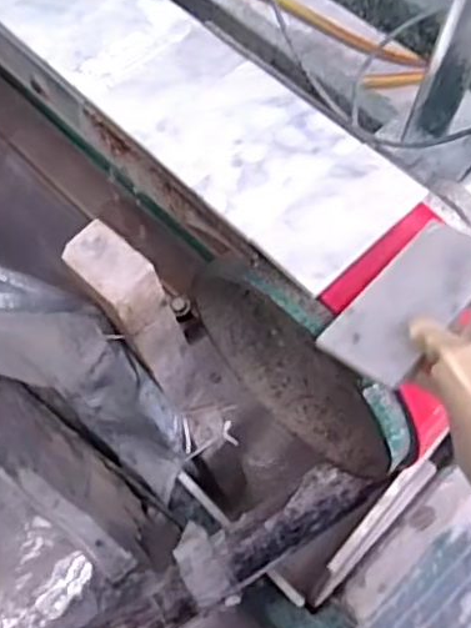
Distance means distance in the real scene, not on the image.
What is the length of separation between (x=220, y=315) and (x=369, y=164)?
25.8 centimetres

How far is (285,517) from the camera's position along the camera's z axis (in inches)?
36.40

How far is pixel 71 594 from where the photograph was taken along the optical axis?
1.247 m

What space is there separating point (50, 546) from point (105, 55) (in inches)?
34.43

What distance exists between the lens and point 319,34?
5.933ft

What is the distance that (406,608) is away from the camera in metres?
1.268

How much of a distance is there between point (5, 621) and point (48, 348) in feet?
1.947

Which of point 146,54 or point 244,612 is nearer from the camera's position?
point 146,54

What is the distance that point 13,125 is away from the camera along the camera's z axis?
1041 mm

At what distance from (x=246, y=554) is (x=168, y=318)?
0.352 m

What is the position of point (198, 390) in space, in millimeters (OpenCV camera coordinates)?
(-44, 89, 883)

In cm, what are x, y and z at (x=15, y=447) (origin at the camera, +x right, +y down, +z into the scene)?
(-38.8, 23.3, 132.3)

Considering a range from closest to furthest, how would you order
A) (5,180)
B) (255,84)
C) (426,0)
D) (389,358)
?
1. (389,358)
2. (255,84)
3. (5,180)
4. (426,0)

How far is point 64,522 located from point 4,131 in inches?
26.08

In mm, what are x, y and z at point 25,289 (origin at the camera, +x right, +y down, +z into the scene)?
(-203, -25, 711)

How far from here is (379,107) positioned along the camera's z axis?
4.678 feet

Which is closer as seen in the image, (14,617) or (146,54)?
(146,54)

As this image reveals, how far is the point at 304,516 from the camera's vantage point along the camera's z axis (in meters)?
0.920

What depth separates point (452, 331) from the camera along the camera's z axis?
21.33 inches

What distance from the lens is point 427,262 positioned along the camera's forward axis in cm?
59.4

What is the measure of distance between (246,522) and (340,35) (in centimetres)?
130.0

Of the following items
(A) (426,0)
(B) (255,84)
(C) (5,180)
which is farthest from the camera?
(A) (426,0)

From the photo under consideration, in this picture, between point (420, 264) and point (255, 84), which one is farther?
point (255, 84)
